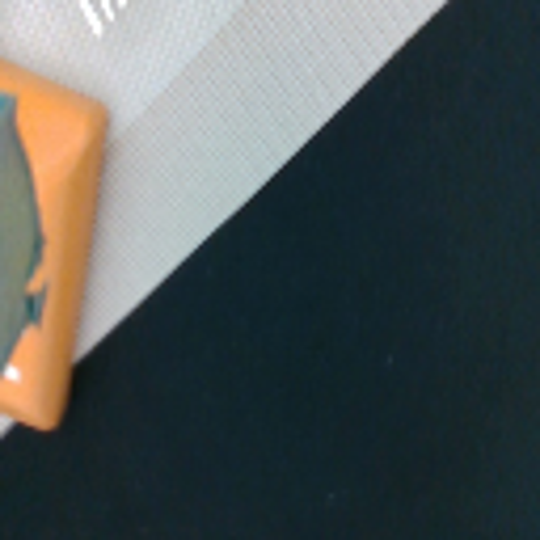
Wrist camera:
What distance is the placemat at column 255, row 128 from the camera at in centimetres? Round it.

18

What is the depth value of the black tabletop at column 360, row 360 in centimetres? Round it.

20

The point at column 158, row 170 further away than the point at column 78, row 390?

no

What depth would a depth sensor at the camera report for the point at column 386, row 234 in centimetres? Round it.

18

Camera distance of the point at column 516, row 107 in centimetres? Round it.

17

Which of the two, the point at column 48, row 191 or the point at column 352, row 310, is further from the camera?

point at column 352, row 310

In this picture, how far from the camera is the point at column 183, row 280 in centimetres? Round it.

20

